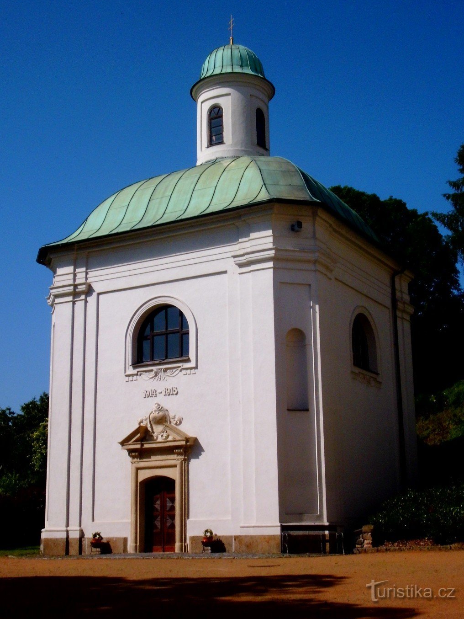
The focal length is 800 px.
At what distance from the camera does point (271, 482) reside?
57.9 ft

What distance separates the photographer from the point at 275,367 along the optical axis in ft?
60.0

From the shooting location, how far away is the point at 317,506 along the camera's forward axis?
1777 centimetres

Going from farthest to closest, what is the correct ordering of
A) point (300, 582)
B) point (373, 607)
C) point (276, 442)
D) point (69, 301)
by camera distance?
point (69, 301), point (276, 442), point (300, 582), point (373, 607)

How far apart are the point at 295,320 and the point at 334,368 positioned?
166cm

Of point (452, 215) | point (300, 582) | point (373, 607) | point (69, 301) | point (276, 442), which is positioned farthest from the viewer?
point (452, 215)

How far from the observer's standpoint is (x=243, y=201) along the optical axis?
2006 centimetres

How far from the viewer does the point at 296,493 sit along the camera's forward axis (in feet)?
58.5

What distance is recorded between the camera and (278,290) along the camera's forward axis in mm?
18956

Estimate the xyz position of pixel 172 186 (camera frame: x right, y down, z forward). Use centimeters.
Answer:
(-163, -340, 2195)

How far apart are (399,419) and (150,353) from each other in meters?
7.93

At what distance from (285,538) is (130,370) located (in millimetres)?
5953

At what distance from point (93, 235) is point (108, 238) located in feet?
2.89

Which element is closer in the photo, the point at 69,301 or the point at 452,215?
the point at 69,301

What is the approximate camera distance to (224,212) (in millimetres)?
19640

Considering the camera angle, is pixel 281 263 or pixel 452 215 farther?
pixel 452 215

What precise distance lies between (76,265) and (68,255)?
39cm

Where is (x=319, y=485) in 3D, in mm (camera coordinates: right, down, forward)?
(1966, 3968, 17973)

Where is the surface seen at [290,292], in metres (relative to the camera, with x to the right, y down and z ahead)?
(1.40, -0.40, 19.10)

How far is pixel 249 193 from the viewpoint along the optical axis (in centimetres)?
2020

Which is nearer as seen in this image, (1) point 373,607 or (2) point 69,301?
(1) point 373,607

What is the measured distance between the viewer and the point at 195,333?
19.7 m

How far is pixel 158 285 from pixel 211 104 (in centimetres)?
809
